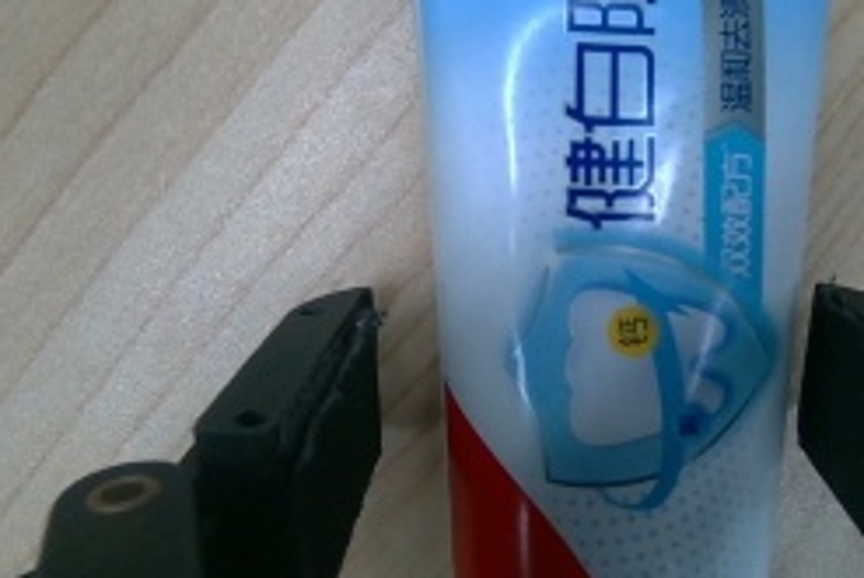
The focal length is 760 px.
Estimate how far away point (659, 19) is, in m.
0.087
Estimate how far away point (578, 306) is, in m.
0.085
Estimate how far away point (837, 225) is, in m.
0.107
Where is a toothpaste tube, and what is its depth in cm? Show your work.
Position in the image: (613, 229)
Edges: (438, 297), (802, 297)
Apparent span = 802 − 438 = 364 px
True span ≈ 4.3 cm
Distance = focal length × true span ÷ apparent span = 760 × 4.3 ÷ 364 = 9.0 cm
